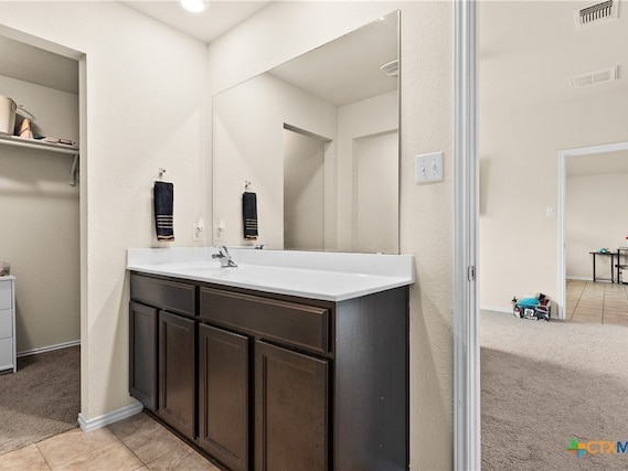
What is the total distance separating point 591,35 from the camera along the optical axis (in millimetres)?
2900

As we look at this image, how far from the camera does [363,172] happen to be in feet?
5.84

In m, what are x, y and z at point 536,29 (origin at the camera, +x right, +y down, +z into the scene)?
(1.71, -1.59, 2.75)

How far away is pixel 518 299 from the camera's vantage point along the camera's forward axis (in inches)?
184

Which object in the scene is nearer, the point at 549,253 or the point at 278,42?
the point at 278,42

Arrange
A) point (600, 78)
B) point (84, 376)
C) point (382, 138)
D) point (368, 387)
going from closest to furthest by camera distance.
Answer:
point (368, 387), point (382, 138), point (84, 376), point (600, 78)

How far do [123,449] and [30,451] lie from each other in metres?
0.45

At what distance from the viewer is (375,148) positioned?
1.72 metres

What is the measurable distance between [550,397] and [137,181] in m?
2.95

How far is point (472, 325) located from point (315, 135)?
4.11ft

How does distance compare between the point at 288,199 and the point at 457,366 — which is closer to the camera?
the point at 457,366

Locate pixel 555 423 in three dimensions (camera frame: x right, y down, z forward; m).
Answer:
(1.34, 1.04, 1.99)

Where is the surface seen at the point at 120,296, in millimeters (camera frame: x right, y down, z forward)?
(-1173, 368, 2132)

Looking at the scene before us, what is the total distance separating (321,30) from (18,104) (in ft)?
9.50

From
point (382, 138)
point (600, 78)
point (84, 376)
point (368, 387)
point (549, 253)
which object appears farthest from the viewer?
point (549, 253)

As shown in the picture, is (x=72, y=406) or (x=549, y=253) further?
(x=549, y=253)

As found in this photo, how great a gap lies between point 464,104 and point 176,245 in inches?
75.7

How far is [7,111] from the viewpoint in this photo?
2761mm

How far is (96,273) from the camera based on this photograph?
6.63 ft

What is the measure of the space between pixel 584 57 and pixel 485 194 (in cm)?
201

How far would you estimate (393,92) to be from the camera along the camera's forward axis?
1615mm

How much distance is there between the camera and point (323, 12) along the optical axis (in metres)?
1.89

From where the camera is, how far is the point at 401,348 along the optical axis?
1.48 m
